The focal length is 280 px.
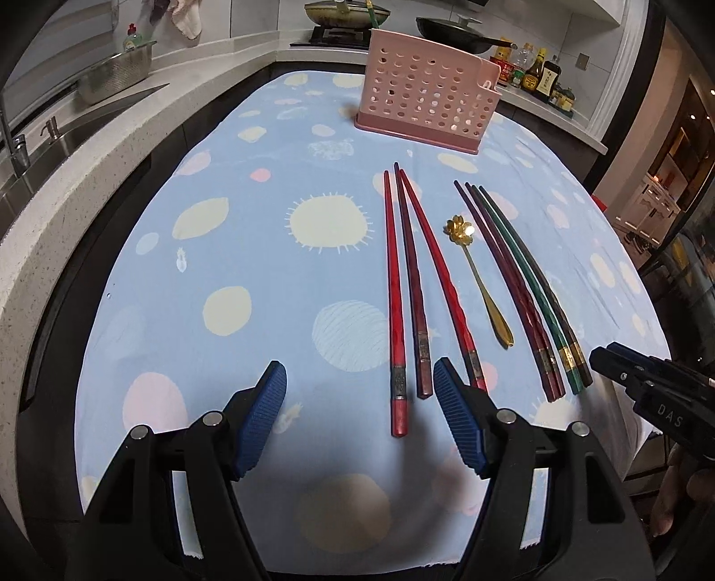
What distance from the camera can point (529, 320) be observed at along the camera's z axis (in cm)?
17.8

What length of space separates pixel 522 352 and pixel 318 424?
14.3 centimetres

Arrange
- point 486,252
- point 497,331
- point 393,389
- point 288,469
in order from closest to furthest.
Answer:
point 288,469 → point 393,389 → point 497,331 → point 486,252

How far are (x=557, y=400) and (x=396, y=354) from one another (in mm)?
127

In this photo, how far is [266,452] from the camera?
0.114 metres

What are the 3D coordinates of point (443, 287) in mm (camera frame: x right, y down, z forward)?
(60, -2, 187)

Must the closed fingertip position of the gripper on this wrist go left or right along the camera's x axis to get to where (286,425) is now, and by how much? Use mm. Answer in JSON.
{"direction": "left", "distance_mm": 36}

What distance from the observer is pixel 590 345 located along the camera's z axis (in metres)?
0.177

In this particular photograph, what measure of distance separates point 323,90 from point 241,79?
18.2 cm

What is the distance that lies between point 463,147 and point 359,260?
0.278 metres

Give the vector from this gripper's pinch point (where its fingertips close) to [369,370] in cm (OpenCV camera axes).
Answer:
(0.7, 1.0, 1.6)

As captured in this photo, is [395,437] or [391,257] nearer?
[395,437]

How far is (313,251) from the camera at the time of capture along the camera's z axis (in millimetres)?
189

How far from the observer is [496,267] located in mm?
209

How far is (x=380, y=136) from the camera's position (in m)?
0.316

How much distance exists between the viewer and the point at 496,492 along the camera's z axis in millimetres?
45

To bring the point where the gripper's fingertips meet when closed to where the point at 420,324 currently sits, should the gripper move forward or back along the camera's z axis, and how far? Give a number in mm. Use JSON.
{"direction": "forward", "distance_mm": 35}

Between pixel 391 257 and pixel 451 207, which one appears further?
pixel 451 207

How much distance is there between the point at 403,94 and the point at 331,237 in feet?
0.771

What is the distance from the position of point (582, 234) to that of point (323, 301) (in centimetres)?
35.8

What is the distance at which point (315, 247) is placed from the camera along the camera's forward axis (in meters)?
0.191

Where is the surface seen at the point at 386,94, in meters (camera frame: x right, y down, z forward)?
(0.035, -0.245, 0.281)

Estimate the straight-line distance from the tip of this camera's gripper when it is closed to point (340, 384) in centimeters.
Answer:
2.0

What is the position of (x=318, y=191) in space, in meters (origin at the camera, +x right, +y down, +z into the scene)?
(-0.034, -0.087, 0.228)

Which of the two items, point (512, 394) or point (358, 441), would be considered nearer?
point (358, 441)

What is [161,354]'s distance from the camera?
13.1cm

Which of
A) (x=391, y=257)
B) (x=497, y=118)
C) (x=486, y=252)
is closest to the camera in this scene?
(x=391, y=257)
